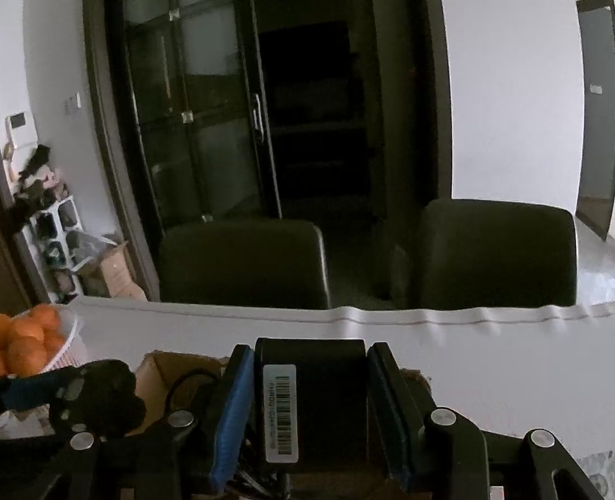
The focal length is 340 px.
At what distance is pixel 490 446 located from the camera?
0.214ft

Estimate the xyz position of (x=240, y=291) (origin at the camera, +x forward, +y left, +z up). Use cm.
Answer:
(63.6, 12.6, -7.9)

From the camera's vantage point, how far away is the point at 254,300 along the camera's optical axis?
0.629 metres

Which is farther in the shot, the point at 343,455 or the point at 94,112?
the point at 94,112

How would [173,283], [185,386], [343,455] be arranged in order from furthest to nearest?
[173,283]
[185,386]
[343,455]

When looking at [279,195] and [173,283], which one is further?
[279,195]

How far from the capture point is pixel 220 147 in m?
1.440

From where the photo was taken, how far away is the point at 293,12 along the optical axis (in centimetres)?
117.3

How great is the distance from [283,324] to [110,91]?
151.0cm

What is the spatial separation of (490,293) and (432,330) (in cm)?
25.3

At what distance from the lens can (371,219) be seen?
1558 mm

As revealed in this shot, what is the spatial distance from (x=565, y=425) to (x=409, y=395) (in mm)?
369

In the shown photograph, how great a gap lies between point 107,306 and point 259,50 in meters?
1.133

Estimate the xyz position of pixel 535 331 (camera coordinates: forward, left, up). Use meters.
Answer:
(0.426, -0.346, -0.121)

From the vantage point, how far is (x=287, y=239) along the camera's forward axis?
618 mm

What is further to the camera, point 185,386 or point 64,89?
point 64,89

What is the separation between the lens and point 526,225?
0.609 metres

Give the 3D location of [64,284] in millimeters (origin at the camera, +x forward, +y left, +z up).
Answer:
(1541, 1340, -173)

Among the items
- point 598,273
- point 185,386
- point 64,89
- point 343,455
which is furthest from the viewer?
point 598,273

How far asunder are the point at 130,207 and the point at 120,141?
1.119ft

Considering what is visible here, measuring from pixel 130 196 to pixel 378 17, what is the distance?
1434 millimetres

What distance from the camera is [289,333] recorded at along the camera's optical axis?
1.676 ft

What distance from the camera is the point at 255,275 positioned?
2.067 ft
